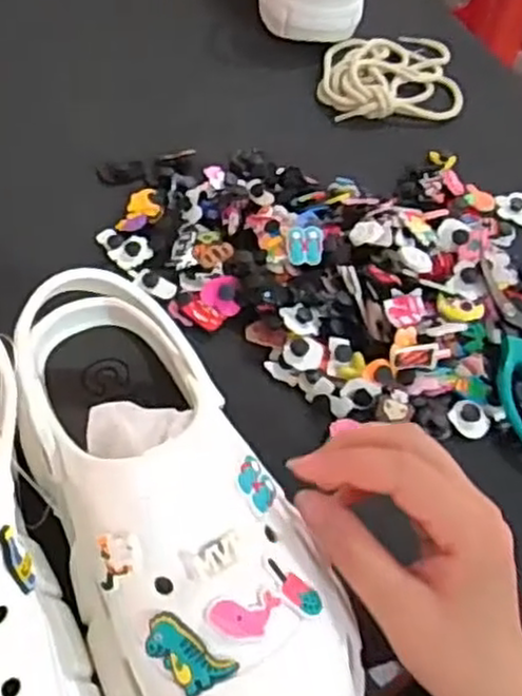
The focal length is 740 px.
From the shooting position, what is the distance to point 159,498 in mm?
296

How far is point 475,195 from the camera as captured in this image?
22.72 inches

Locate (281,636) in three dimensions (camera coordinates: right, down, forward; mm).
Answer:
(7, 111, 300)

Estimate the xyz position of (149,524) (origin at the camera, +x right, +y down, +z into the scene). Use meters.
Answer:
(-0.044, 0.069, 0.296)

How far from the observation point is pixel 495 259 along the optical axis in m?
0.509

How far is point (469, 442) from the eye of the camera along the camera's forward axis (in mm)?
458

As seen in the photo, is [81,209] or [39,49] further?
[39,49]

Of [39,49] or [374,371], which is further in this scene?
[39,49]

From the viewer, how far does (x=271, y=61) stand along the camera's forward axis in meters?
0.664

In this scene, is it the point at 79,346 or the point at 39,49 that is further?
the point at 39,49

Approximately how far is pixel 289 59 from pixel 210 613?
0.523 m

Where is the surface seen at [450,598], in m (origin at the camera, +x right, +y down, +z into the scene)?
(0.074, 0.097, 0.306)

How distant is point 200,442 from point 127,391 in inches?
3.33

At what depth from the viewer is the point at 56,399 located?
37.7cm

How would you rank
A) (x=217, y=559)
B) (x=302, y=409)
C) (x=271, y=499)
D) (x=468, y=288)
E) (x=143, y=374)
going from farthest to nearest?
(x=468, y=288) → (x=302, y=409) → (x=143, y=374) → (x=271, y=499) → (x=217, y=559)

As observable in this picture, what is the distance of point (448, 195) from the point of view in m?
0.575

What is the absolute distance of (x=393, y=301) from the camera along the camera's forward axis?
484 mm

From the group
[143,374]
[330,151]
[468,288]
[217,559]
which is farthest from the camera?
[330,151]

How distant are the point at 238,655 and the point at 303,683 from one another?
27mm

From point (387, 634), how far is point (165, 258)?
0.287 meters

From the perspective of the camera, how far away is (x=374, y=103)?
62.0 centimetres

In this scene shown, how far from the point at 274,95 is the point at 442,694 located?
49.0 centimetres

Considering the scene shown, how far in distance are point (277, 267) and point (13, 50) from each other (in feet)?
1.217
